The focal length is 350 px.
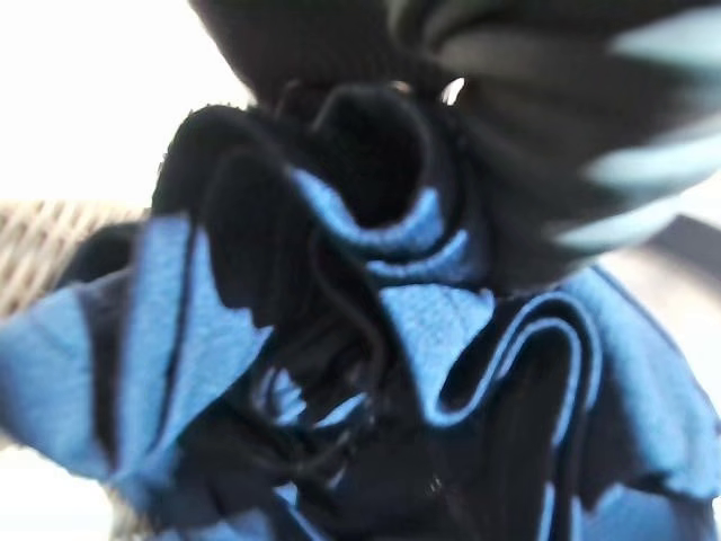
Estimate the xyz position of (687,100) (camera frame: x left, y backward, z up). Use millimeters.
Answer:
(-41, -45, 25)

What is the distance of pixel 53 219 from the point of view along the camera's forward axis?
0.449ft

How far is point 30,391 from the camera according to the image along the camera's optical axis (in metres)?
0.07

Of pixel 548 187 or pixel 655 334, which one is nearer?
pixel 548 187

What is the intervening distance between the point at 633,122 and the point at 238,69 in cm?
6.9

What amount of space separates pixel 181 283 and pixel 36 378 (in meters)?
0.03

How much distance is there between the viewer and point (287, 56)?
6.6cm

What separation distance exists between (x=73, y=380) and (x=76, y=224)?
0.341 feet

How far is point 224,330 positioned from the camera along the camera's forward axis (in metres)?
0.07

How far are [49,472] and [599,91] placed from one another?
18.8 cm

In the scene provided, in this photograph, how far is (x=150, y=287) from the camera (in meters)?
0.07

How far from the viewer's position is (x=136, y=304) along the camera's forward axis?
0.221 ft

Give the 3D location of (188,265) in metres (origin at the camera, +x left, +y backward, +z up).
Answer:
(0.035, -0.069, 0.005)

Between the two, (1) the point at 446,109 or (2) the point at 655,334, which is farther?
(2) the point at 655,334

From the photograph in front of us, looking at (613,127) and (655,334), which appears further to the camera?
(655,334)

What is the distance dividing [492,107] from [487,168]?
11 mm

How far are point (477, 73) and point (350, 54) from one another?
0.078ft

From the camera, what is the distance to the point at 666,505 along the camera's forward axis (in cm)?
8.7

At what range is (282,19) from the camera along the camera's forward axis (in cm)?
6.0

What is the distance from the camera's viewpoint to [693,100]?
45 millimetres

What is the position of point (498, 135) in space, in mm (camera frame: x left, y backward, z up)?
(-22, -60, 26)
